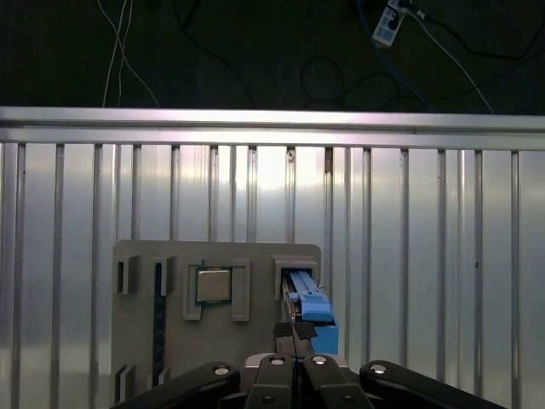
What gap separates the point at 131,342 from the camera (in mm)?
337

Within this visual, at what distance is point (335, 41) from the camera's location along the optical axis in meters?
1.192

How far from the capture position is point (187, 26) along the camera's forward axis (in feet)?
3.902

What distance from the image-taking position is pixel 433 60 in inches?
47.40

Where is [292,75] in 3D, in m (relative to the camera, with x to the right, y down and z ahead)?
(0.078, -0.468, 1.189)

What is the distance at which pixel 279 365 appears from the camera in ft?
0.363

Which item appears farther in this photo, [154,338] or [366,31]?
[366,31]

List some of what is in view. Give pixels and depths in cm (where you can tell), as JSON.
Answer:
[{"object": "small square processor chip", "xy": [213, 285], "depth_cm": 32.9}, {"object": "disk", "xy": [299, 287]}]

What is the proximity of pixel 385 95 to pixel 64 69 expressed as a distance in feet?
3.759

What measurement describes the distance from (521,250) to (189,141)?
370mm

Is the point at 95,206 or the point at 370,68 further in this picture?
the point at 370,68

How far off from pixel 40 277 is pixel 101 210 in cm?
9.3

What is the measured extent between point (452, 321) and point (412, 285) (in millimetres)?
57

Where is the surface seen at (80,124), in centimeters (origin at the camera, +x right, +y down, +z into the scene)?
(-20.2, -8.9, 35.6)

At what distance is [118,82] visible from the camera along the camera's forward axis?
1186 mm

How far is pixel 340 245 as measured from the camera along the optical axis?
0.352m

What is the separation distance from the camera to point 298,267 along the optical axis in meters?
0.311

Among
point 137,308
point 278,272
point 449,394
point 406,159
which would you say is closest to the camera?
point 449,394
